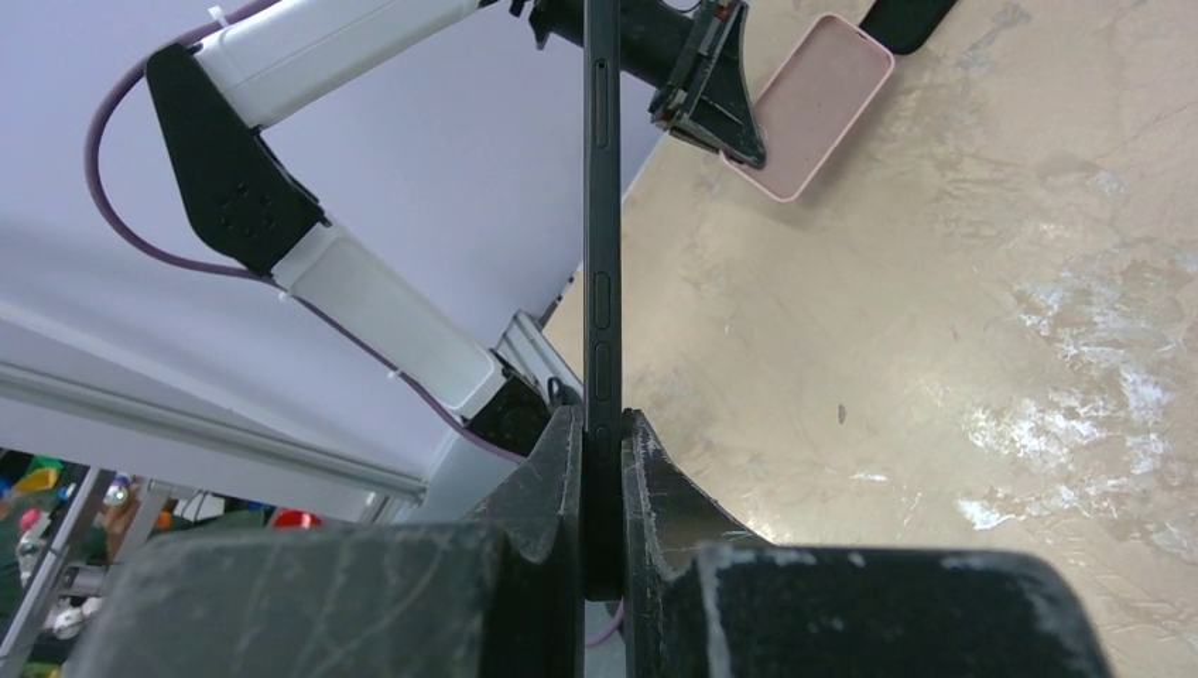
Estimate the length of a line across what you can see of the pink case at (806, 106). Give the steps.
True span ≈ 8.3 cm
Edges: (770, 79), (845, 135)
Apparent span = √((845 − 770)² + (135 − 79)²) = 94 px
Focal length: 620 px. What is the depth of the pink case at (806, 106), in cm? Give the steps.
Distance = focal length × true span / apparent span = 620 × 8.3 / 94 = 54.7 cm
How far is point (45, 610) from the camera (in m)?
0.91
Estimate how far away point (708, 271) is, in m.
0.60
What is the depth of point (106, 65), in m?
0.62
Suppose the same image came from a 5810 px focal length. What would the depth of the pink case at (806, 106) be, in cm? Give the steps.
Distance = focal length × true span / apparent span = 5810 × 8.3 / 94 = 513.0 cm
